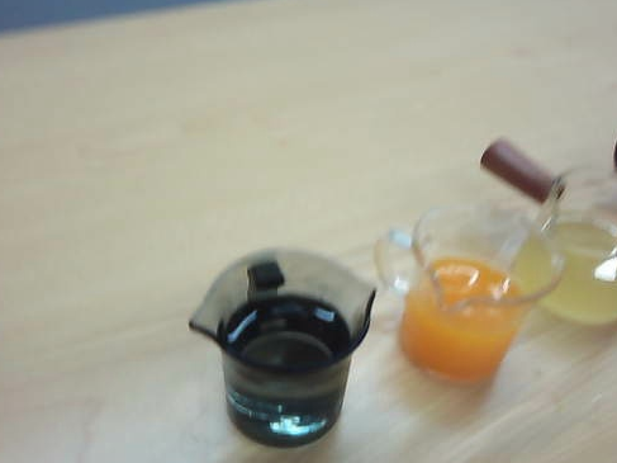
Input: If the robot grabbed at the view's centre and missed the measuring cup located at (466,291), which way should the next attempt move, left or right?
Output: Right.
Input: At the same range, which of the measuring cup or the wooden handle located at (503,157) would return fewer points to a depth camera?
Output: The wooden handle.
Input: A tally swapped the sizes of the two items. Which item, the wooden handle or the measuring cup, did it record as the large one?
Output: The wooden handle.
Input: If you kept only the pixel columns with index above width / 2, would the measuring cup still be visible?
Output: Yes.
